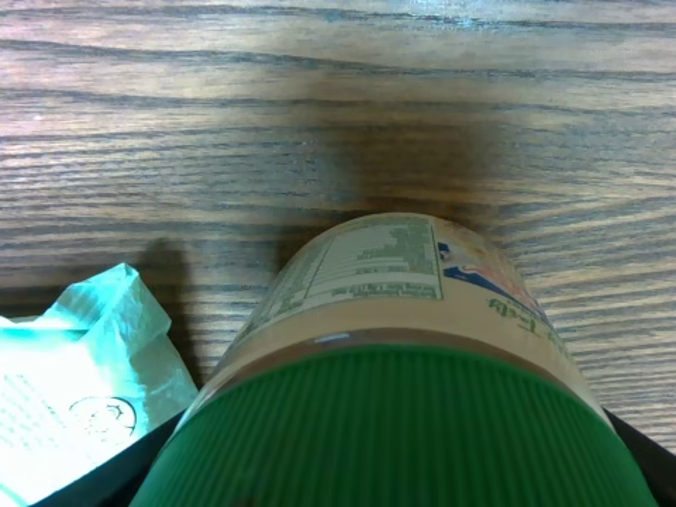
How far must the end effector travel sideways and vertically to aim directly at the green-lidded jar? Roughly is fine.
Answer: 0.00 metres left and 0.03 metres up should do it.
fingertips to the green ribbed cap under 0.02 metres? Reply YES or NO.
Answer: NO
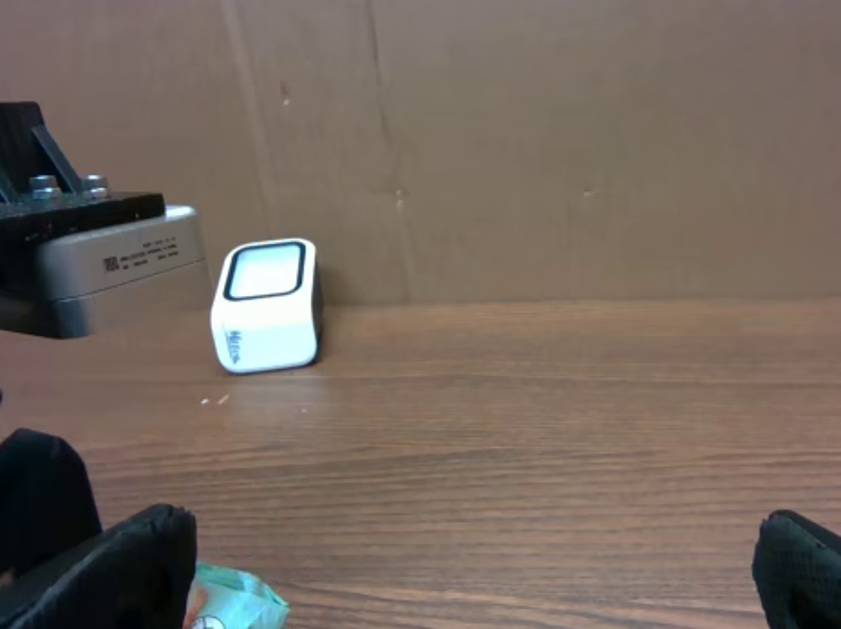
How far must the end effector travel sideways and vertically to aim directly at the teal packet? Roughly is fine.
Answer: 0.07 metres left and 0.08 metres down should do it.
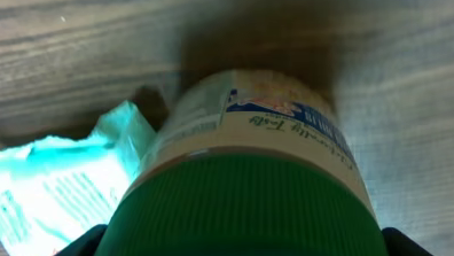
How far must the end effector travel sideways and vertically to aim directly at the green-lidded jar? Roughly is fine.
Answer: 0.00 metres left and 0.02 metres up should do it.
